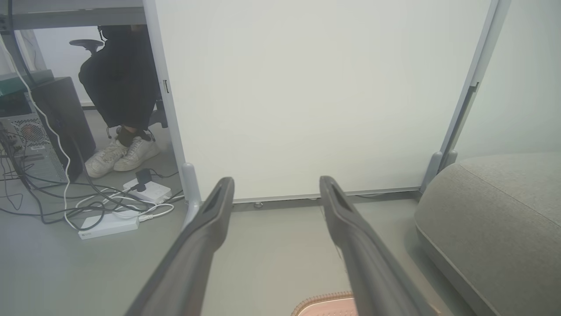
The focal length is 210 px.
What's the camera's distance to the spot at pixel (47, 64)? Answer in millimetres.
around 2092 millimetres
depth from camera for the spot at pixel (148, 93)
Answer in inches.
around 44.3 inches
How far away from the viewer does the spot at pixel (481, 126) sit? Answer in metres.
around 0.808 metres
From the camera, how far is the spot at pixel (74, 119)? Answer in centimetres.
around 116.5 centimetres
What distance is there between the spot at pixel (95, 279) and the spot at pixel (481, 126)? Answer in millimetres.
around 1439 millimetres
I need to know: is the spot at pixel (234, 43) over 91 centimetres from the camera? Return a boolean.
false
